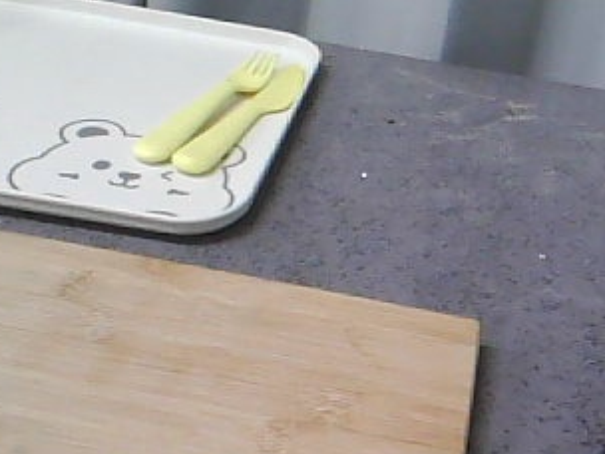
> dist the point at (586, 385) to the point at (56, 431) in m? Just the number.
0.219
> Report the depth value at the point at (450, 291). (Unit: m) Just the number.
0.472
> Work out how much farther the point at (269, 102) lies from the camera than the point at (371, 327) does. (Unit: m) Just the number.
0.204
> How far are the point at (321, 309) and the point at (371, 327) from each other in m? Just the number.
0.023
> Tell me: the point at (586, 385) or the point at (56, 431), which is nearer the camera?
point at (56, 431)
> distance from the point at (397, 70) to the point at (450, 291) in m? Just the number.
0.276
